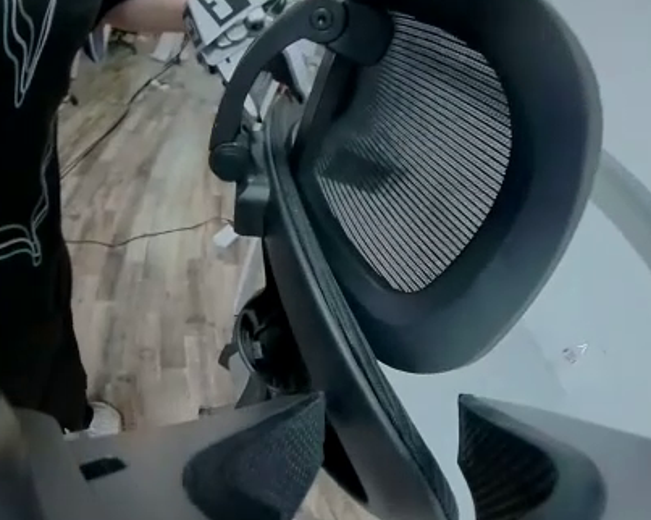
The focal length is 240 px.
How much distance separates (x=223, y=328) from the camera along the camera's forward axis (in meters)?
1.064

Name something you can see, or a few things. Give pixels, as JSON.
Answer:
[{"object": "headrest", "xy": [438, 136]}, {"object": "backrest", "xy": [340, 330]}]

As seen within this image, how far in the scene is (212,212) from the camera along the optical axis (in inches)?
59.25

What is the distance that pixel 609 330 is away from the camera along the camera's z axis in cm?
43.8

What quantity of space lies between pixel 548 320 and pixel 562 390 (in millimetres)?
284

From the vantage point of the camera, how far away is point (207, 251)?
4.273ft

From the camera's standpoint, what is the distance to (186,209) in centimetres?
141.6

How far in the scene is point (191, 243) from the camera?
1286 mm

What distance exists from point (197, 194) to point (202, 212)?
0.166 meters

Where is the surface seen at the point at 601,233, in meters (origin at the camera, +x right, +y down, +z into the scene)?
(0.901, -0.109, 0.487)

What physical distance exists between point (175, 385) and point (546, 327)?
1411mm

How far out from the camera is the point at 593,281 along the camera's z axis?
1.663ft

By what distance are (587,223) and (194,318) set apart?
62.46 inches

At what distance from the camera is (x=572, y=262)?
0.580m

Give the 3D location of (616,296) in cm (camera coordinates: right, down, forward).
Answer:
(92.3, 10.8, 43.2)
